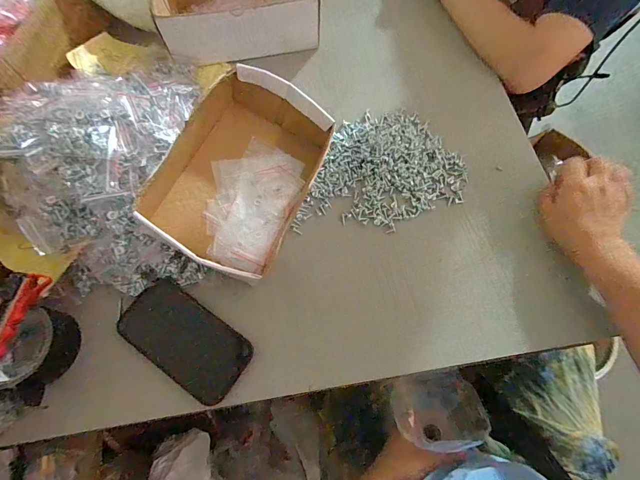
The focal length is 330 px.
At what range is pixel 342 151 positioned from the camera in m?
0.49

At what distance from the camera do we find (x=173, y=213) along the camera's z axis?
1.358ft

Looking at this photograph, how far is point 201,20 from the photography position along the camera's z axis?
51.7cm

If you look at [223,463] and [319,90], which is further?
[223,463]

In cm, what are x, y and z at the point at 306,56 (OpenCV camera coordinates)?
(-2.5, -33.1, 59.6)

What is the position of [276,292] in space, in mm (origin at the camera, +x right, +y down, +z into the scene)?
(-56, 67, 421)

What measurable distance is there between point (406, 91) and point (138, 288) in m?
0.49

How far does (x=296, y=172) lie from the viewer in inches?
18.84

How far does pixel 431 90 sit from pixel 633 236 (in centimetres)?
163.3

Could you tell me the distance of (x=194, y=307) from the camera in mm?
420

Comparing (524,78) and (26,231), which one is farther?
(524,78)

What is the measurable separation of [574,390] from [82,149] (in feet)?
2.45

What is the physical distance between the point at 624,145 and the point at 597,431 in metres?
1.80

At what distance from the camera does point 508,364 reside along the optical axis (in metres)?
0.54

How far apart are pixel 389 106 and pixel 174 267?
1.317 feet

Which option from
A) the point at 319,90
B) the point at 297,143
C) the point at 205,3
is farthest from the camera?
the point at 205,3

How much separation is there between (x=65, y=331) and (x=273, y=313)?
0.26m

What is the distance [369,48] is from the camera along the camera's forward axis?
57.9 cm

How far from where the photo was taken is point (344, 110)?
1.722 ft

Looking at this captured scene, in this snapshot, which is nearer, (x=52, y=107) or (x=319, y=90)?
(x=52, y=107)

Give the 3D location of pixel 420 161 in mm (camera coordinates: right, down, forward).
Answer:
(144, -113, 475)

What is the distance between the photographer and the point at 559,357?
0.52 metres

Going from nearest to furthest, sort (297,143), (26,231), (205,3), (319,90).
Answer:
(26,231)
(297,143)
(319,90)
(205,3)
